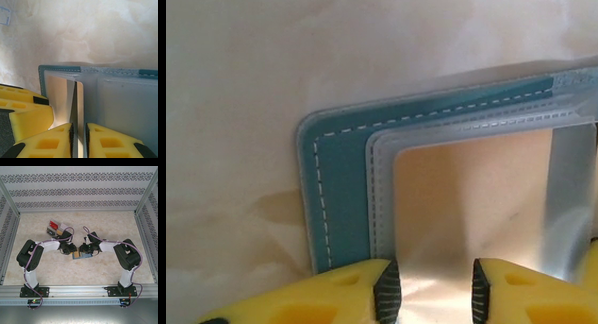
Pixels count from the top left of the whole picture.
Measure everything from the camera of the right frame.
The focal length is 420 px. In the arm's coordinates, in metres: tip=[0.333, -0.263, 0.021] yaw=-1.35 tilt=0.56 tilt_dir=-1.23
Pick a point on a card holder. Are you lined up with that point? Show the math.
Card holder: pixel (334, 186)
Where the gripper would land: (427, 272)
Offset right in the picture ~ -0.018 m
Offset up in the picture ~ 0.026 m
Picture right, in the arm's axes = (cos(yaw), sin(yaw)) = (cos(-1.35), sin(-1.35)) = (0.219, -0.976)
Picture up, in the arm's axes = (-sin(yaw), cos(yaw)) = (0.976, 0.219)
Move = offset right * picture right + offset up * picture up = -0.018 * (0.219, -0.976) + 0.026 * (0.976, 0.219) = (0.021, 0.023) m
Target = tip + move = (0.333, -0.263) + (0.021, 0.023) = (0.354, -0.240) m
Distance to move = sqrt(0.021**2 + 0.023**2) = 0.031 m
Lined up (within 0.02 m)? 0.031 >= 0.02, so no
